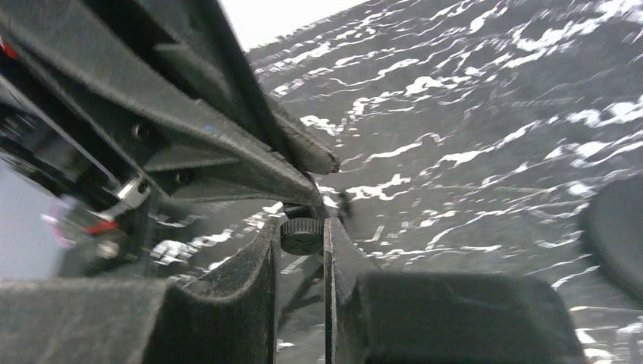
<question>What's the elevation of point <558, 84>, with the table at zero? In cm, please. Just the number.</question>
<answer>0.0</answer>
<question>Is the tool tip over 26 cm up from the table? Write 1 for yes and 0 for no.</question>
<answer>0.</answer>
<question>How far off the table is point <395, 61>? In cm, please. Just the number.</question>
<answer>0.0</answer>
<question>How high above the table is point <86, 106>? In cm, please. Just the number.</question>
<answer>22.1</answer>
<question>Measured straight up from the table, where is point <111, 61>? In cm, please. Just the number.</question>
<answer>23.2</answer>
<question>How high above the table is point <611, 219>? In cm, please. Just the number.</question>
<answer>1.5</answer>
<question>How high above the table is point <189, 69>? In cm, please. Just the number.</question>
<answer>21.5</answer>
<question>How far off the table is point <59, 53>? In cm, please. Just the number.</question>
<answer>24.1</answer>
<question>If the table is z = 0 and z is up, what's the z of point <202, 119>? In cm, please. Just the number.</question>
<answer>20.7</answer>
